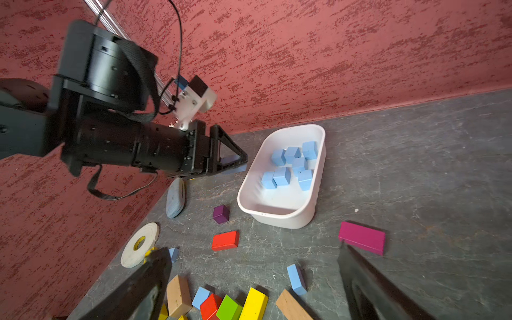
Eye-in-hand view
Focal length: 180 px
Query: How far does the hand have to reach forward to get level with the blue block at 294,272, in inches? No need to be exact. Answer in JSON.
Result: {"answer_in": 4}
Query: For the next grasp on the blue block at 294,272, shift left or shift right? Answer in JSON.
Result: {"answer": "right"}
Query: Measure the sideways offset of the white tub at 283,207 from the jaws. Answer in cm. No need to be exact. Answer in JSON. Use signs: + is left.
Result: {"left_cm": -7}
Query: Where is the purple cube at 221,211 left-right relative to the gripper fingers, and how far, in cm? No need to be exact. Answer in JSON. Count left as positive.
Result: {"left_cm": 8}
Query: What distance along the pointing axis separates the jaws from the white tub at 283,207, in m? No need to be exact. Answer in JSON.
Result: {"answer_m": 0.25}
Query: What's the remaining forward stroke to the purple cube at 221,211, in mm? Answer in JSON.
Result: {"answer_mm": 277}
